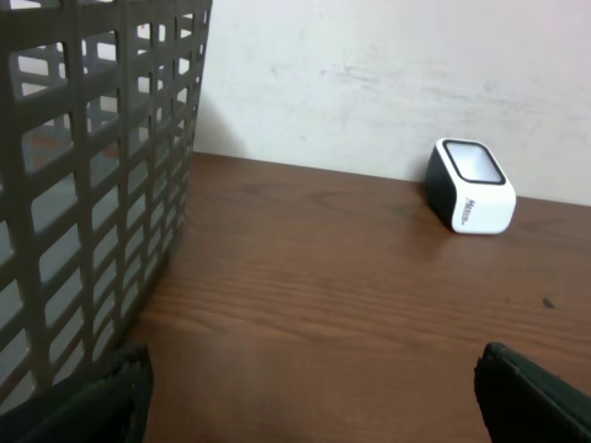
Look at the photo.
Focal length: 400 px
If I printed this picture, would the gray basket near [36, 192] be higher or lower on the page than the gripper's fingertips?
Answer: Higher.
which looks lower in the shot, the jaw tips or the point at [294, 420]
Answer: The point at [294, 420].
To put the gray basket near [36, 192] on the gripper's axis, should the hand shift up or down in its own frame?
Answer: Up.
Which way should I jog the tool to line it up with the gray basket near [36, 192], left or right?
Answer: Left.
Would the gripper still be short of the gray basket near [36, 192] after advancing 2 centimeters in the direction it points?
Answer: Yes.
